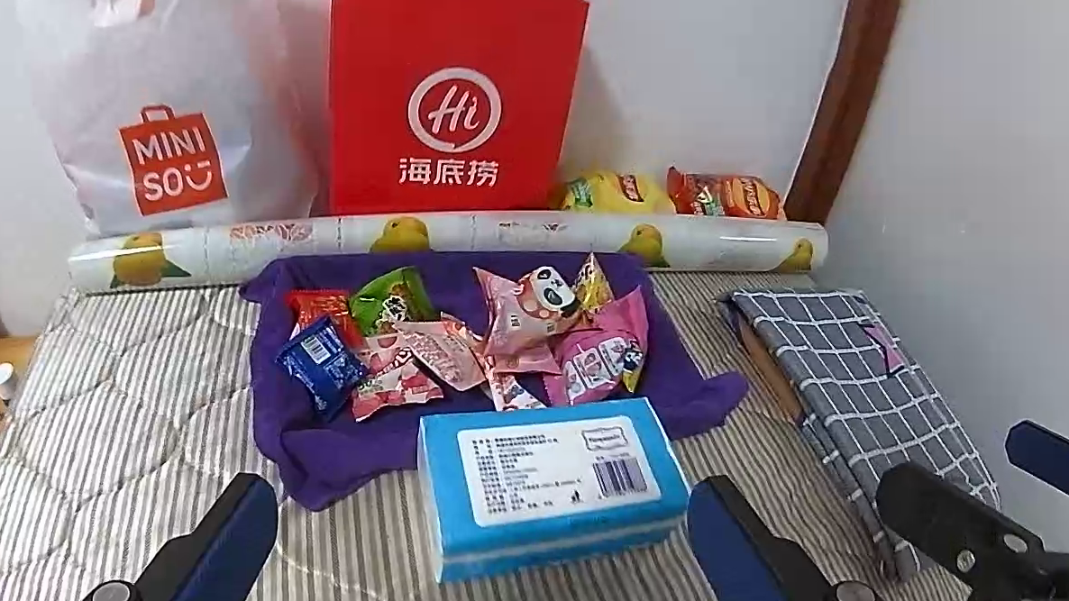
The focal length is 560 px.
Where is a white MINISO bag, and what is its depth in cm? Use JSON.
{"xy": [169, 100], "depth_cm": 37.8}
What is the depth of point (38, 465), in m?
0.31
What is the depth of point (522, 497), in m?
0.30
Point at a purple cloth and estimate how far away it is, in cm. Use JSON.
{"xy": [313, 451], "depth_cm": 33.2}
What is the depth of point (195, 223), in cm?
45.6
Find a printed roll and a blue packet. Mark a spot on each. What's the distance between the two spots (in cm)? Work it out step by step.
Printed roll: pixel (448, 244), depth ≈ 51.0 cm
Blue packet: pixel (319, 366), depth ≈ 38.5 cm
Difference in the image plane ≈ 13.5 cm
Depth difference = 51.0 − 38.5 = 12.5 cm
Total distance = √(difference in the image plane² + depth difference²) = √(13.5² + 12.5²) = 18.4 cm
